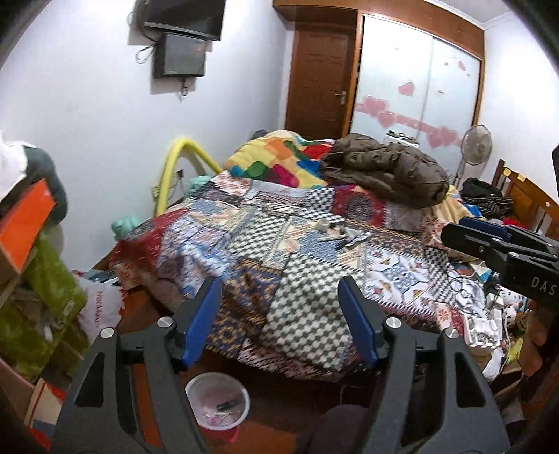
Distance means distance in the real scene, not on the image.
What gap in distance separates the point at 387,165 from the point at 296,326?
637mm

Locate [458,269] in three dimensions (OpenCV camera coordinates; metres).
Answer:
(0.720, 0.180, 0.630)

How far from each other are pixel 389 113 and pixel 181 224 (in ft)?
7.612

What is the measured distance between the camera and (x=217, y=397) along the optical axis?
525mm

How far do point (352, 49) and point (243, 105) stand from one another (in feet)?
5.692

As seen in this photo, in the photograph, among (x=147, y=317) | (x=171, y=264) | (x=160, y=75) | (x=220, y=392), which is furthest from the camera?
(x=160, y=75)

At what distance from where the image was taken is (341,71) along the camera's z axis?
7.334ft

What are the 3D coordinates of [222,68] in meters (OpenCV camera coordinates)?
(-0.471, -1.291, 1.379)

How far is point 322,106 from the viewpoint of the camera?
102.92 inches

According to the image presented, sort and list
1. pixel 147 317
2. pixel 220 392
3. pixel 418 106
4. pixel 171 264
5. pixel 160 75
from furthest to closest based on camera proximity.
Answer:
pixel 418 106 → pixel 160 75 → pixel 147 317 → pixel 220 392 → pixel 171 264

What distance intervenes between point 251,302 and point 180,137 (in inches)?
50.88

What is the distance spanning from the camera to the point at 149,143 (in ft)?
3.404

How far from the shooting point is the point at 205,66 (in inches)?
43.35

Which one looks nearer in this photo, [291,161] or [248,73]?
[291,161]

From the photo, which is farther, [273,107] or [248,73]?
[273,107]

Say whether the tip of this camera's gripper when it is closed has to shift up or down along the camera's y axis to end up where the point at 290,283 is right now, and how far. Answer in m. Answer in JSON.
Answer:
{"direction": "down", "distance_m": 0.094}

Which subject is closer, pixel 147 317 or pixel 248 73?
pixel 147 317

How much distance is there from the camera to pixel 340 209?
0.780 m

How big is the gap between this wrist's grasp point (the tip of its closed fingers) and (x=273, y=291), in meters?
0.341

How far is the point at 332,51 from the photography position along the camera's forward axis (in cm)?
210.9

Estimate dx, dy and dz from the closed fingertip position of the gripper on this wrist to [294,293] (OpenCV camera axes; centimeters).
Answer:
(3.3, 11.4, 32.2)

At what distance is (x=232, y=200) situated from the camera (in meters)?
0.737

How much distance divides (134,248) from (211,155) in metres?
1.406

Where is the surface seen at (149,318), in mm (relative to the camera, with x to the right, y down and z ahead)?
(-589, 422, 771)

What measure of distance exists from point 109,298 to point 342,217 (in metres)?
1.043

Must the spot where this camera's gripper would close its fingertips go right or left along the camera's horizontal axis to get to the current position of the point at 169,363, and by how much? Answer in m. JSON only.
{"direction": "left", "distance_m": 0.035}

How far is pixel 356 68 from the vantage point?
172.8 cm
